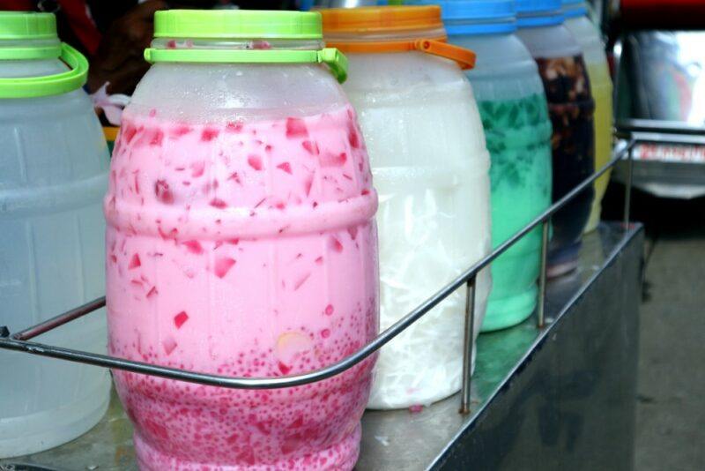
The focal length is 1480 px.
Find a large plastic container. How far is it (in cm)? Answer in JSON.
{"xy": [418, 190], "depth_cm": 145.0}
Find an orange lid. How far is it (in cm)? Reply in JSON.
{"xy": [392, 21], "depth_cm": 143.6}
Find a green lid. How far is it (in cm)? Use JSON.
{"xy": [237, 24], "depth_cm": 120.6}
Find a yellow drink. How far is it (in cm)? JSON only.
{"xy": [600, 133], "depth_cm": 206.7}
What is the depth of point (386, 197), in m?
1.444
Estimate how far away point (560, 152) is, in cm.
183.2
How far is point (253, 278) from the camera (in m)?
1.218
